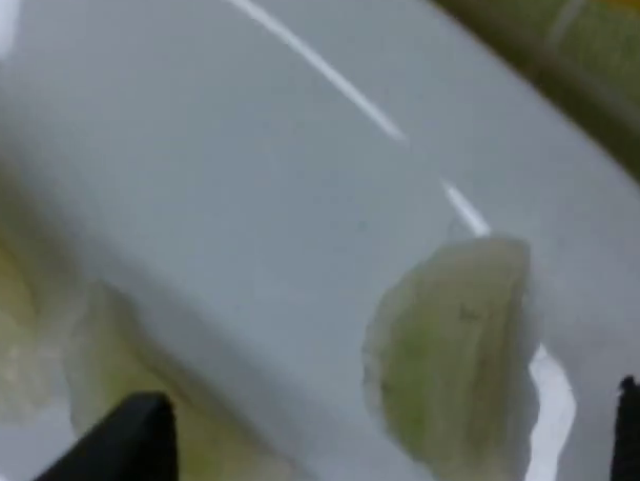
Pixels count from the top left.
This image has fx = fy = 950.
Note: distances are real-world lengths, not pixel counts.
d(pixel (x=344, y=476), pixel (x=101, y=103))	0.081 meters
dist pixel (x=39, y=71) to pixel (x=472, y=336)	0.081 meters
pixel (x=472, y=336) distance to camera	0.158 meters
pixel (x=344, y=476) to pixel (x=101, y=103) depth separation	0.030 meters
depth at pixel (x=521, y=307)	0.158 meters
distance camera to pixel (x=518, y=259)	0.154 meters
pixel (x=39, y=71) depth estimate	0.146 meters
